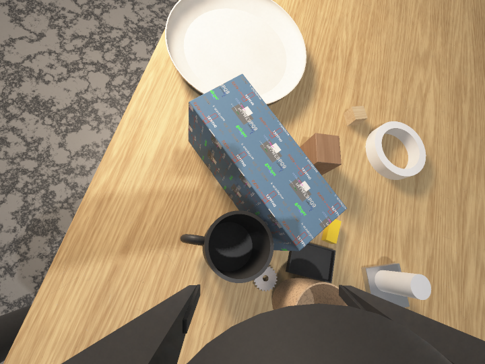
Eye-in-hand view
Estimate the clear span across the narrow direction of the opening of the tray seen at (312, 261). Approximately 4 centimeters
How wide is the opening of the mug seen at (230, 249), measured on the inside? Approximately 7 centimeters
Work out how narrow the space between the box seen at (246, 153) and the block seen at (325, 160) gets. Approximately 4 centimeters
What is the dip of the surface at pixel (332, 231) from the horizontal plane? Approximately 1 degree
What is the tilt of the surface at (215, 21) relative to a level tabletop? Approximately 0 degrees
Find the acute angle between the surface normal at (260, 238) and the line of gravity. Approximately 89 degrees
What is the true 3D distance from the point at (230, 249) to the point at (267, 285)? Approximately 7 centimeters
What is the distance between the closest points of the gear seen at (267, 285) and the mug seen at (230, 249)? Approximately 1 centimeter
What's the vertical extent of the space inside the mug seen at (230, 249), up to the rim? Approximately 8 centimeters
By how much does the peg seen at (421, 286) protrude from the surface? Approximately 6 centimeters
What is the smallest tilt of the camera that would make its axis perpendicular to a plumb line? Approximately 71 degrees
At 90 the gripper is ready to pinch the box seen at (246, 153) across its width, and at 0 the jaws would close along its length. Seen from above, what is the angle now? Approximately 52 degrees
